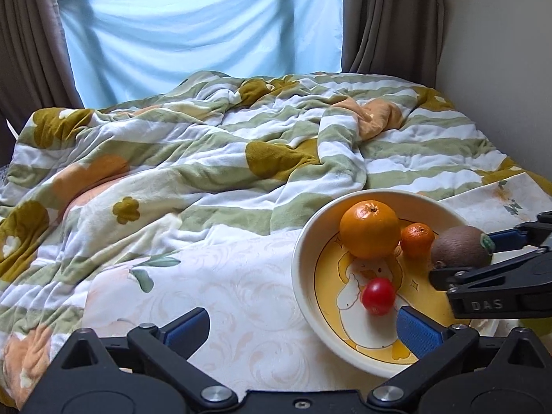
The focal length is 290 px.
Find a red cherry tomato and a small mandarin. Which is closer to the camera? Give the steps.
Red cherry tomato: at (378, 296), depth: about 22.6 cm
Small mandarin: at (417, 239), depth: about 25.8 cm
Comparison: 22.6 < 25.8
Answer: red cherry tomato
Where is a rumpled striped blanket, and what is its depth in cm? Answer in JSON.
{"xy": [209, 166], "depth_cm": 61.5}
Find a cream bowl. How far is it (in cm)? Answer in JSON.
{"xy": [303, 244], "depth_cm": 25.4}
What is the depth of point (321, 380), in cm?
21.1
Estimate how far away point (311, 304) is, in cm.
23.1
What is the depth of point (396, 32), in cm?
100.7
